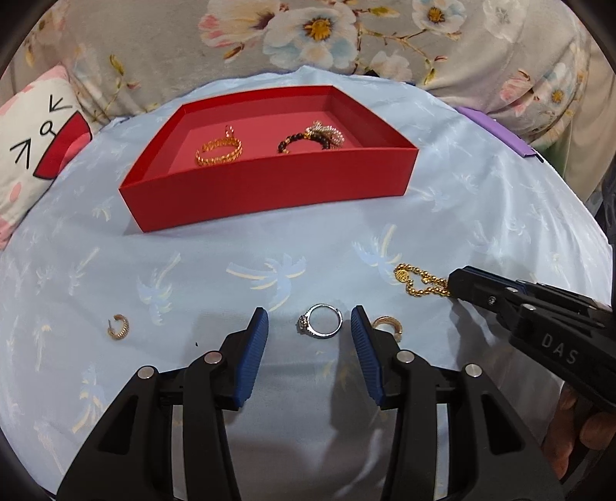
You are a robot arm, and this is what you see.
Q: Check which of the spot at pixel (297, 375) and the spot at pixel (342, 240) is farther from the camera.
A: spot at pixel (342, 240)
Q: Check which of the spot at pixel (311, 386) and the spot at pixel (268, 303) is farther from the camera.
A: spot at pixel (268, 303)
Q: Check which of the spot at pixel (196, 353) and the spot at pixel (364, 187) is farther from the camera.
A: spot at pixel (364, 187)
Q: What's the depth to the spot at pixel (384, 278)? Measure in inches. Leave out the unit.
A: 5.9
Q: Tell me the distance between the spot at pixel (342, 240) and the spot at pixel (384, 278). Measure in inches. Leave out the unit.
A: 1.6
